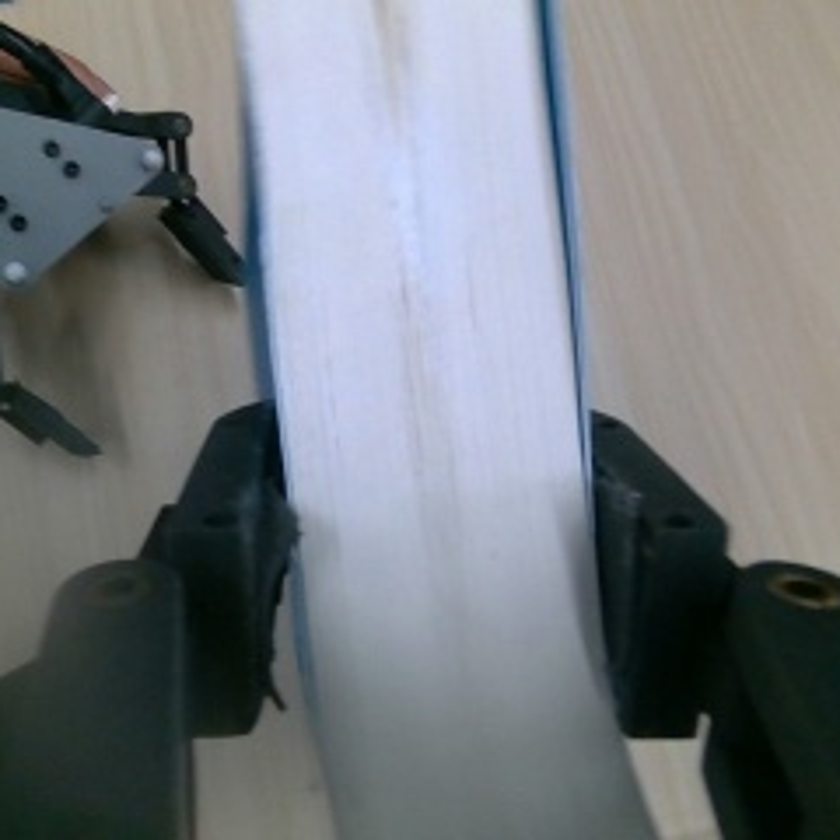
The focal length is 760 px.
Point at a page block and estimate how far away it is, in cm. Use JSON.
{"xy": [428, 404], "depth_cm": 8.5}
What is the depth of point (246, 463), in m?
0.088
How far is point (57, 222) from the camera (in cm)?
21.5
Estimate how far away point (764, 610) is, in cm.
6.5
